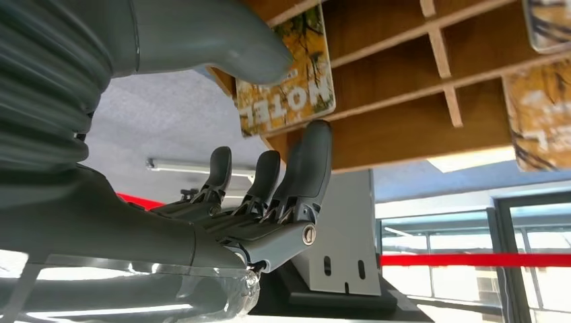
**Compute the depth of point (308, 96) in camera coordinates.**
Point (308, 96) sits about 3.5 inches away.

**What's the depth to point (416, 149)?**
3.9 inches.

